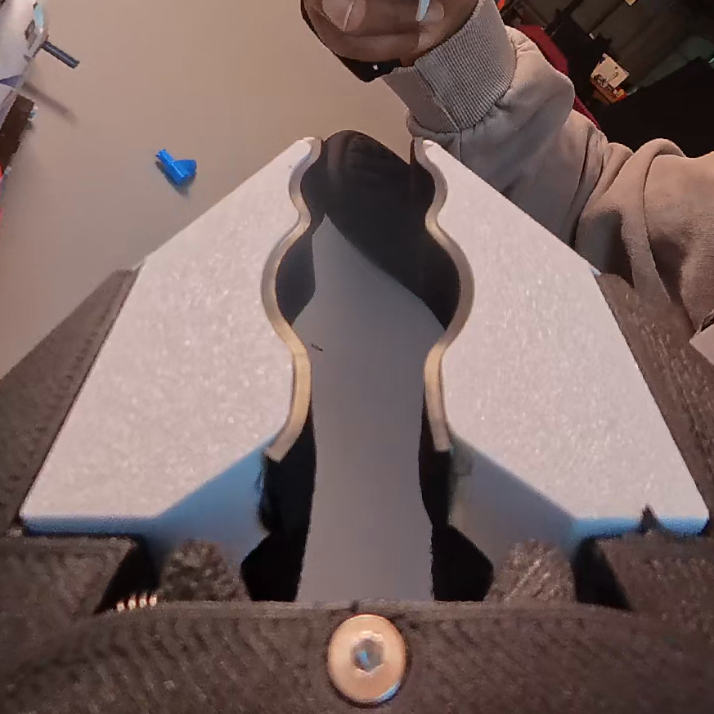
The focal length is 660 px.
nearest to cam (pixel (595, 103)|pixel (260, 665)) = pixel (260, 665)
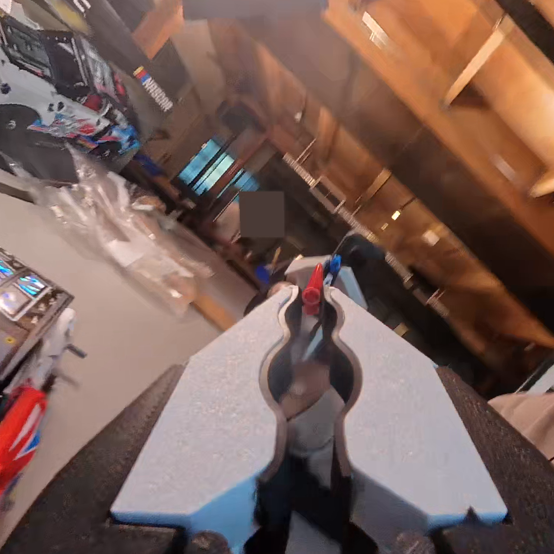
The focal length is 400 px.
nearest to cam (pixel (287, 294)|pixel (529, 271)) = pixel (287, 294)
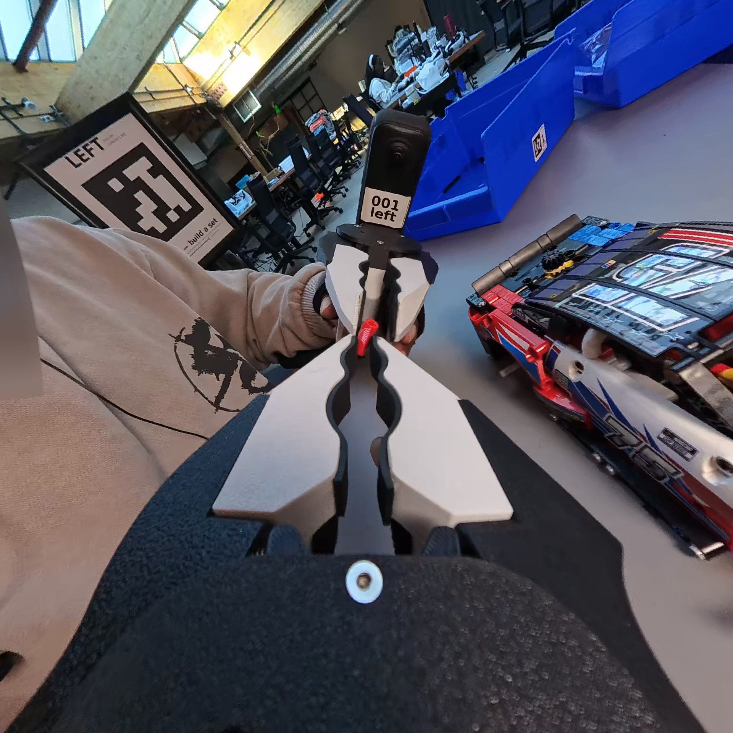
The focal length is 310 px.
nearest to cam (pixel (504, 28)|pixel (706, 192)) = pixel (706, 192)
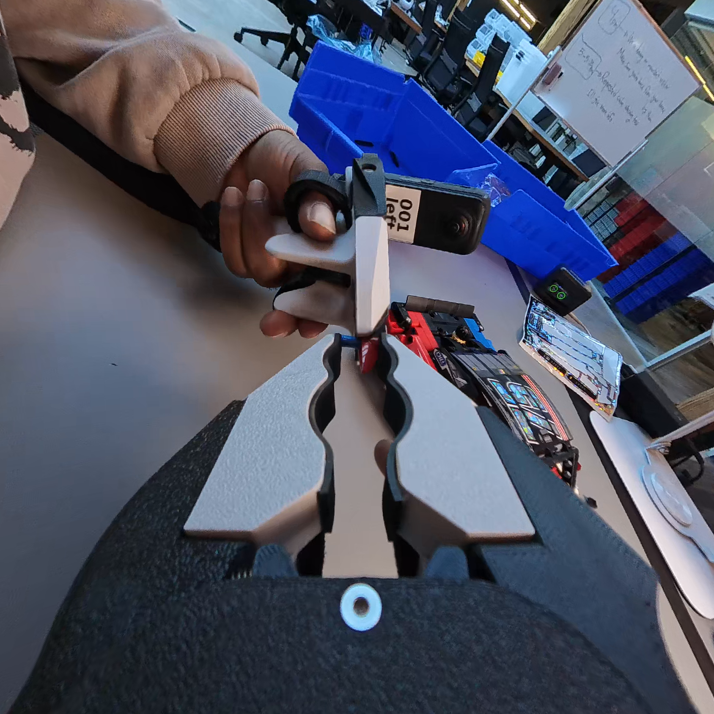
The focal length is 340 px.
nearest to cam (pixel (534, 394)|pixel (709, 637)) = pixel (534, 394)
